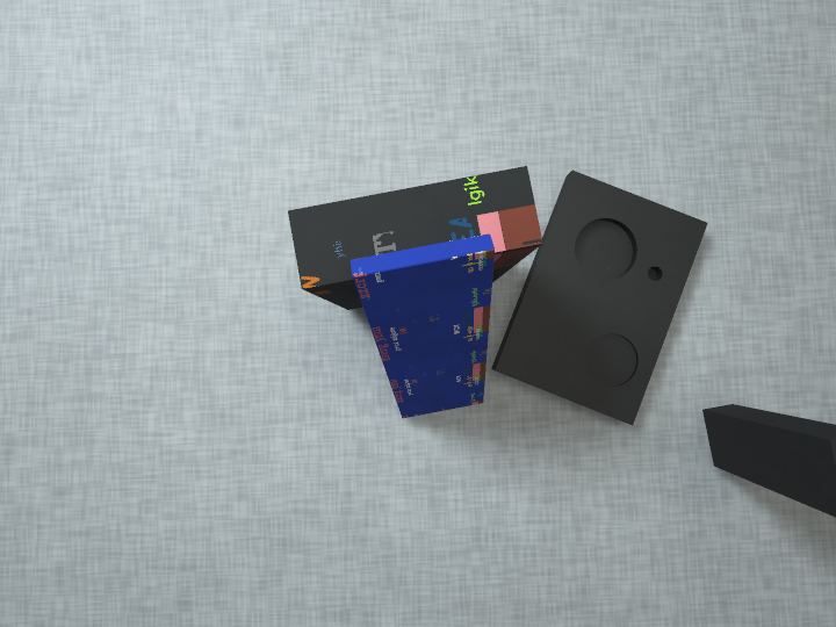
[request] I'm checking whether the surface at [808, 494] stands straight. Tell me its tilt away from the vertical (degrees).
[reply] About 0 degrees.
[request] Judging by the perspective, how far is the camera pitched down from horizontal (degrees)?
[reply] About 87 degrees.
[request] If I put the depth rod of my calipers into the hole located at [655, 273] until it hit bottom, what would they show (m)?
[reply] About 0.01 m.
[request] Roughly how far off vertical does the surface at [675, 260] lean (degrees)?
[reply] About 90 degrees.
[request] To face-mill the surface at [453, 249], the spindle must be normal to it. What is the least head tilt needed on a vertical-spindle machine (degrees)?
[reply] About 28 degrees.
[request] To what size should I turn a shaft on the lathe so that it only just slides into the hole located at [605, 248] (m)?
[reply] About 0.05 m.
